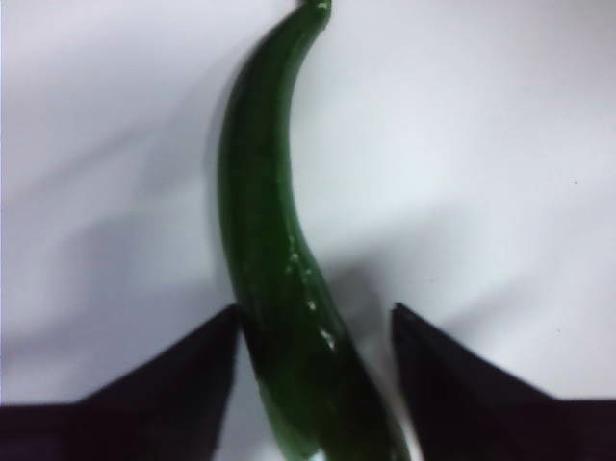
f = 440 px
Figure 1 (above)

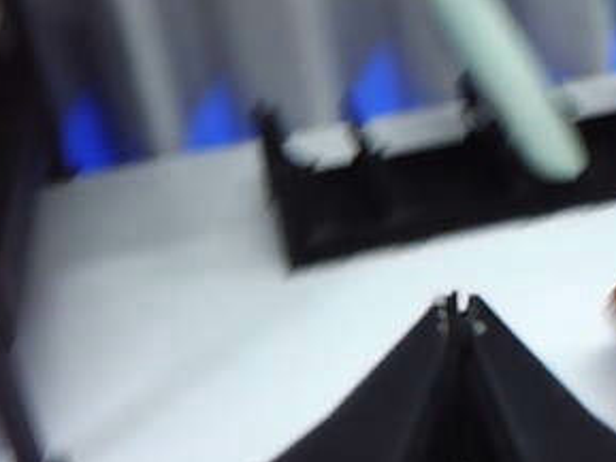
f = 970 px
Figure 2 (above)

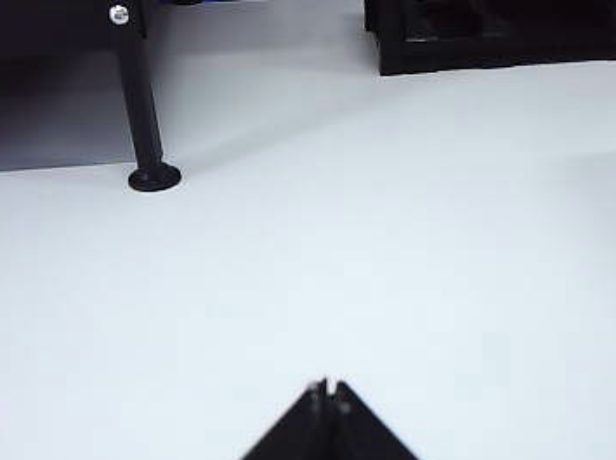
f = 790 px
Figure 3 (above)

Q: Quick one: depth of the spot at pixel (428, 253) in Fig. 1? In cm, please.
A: 15.2cm
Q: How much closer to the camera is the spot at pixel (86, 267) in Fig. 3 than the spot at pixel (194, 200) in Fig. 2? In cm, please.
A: 38.0cm
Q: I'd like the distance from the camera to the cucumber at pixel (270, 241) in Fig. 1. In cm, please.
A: 12.1cm
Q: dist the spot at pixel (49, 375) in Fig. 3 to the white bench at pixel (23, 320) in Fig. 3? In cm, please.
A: 4.1cm
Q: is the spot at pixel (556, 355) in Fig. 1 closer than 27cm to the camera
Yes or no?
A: yes
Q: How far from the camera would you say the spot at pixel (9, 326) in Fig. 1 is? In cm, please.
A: 13.8cm
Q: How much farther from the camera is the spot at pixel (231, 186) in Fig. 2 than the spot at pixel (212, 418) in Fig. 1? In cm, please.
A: 65.1cm
